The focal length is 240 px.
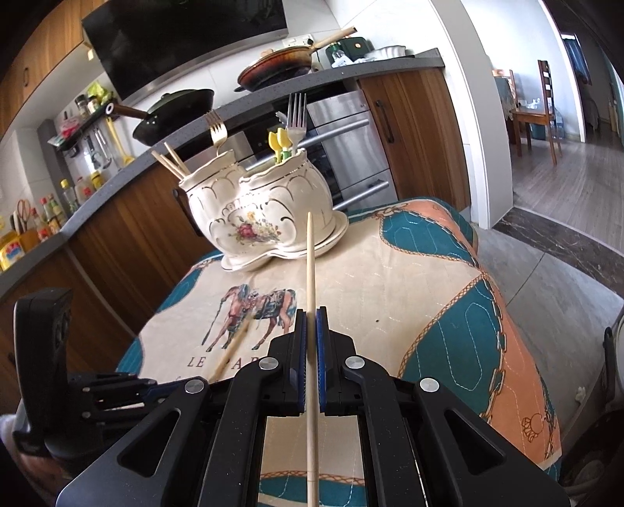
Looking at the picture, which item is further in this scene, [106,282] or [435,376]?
[106,282]

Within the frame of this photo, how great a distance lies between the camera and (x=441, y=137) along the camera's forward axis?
0.761 metres

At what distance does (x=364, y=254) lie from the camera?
0.808 ft

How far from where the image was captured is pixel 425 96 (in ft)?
2.206

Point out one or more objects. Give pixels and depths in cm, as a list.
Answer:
- ceramic holder (257, 218): 25.0 cm

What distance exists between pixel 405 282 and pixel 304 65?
90.9 centimetres

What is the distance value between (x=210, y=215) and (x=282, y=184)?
95mm

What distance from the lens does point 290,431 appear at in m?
0.120

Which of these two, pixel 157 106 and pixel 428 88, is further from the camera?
pixel 428 88

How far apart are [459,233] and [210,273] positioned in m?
0.353

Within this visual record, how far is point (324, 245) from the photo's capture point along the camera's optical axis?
25.5 cm

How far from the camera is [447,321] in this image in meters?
0.139

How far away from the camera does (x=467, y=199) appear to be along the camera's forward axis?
36.76 inches

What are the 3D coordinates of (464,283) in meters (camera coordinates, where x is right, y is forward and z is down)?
(0.117, 0.158, 0.020)

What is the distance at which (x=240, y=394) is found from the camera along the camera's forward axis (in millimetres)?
62

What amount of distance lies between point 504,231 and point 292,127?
1.090 m

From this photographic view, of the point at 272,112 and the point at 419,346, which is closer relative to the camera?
the point at 419,346

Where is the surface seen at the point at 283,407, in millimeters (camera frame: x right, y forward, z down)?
(-9, 63, 46)
